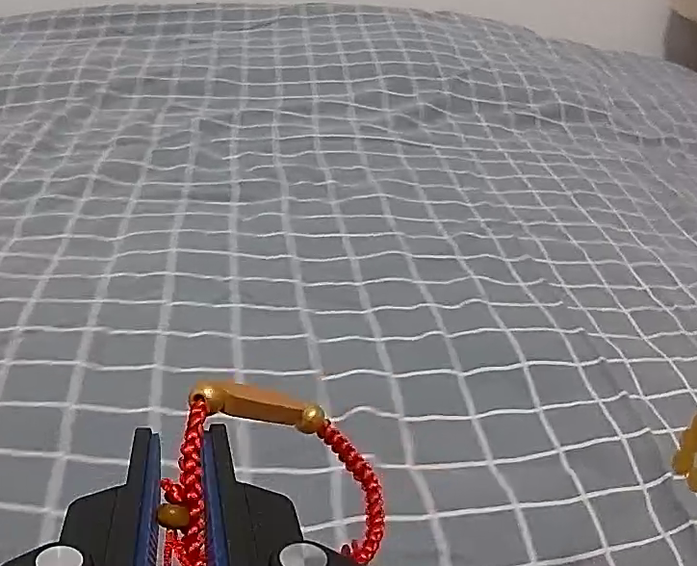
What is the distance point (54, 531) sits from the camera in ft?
0.797

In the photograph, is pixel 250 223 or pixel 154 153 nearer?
pixel 250 223

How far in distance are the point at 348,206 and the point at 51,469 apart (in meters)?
0.386

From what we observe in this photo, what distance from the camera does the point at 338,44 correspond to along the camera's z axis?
0.915 m

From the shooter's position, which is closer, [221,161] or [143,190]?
[143,190]

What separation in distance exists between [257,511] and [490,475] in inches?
10.24

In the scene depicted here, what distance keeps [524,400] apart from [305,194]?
1.031ft

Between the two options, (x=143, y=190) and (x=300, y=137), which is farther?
(x=300, y=137)

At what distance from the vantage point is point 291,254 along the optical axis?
19.60 inches

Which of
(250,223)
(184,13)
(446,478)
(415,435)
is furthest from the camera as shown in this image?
(184,13)

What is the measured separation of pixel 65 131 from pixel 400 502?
0.615 meters

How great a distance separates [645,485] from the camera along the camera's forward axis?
325 millimetres

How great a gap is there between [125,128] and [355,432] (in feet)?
1.743

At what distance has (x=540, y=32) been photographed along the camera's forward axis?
1128 mm

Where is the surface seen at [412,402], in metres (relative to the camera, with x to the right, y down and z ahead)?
(0.042, 0.073, 0.363)

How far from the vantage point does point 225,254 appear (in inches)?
18.98

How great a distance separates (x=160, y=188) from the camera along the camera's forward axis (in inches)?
22.72

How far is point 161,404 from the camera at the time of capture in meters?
0.326

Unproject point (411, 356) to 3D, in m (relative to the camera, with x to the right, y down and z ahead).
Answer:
(0.044, 0.049, 0.400)

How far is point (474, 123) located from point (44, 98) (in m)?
0.615

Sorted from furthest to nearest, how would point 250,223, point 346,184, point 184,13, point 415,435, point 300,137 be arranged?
1. point 184,13
2. point 300,137
3. point 346,184
4. point 250,223
5. point 415,435

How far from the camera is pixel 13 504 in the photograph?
0.821 feet

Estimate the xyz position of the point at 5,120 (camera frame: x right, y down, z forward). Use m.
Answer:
(-0.450, -0.229, 0.682)
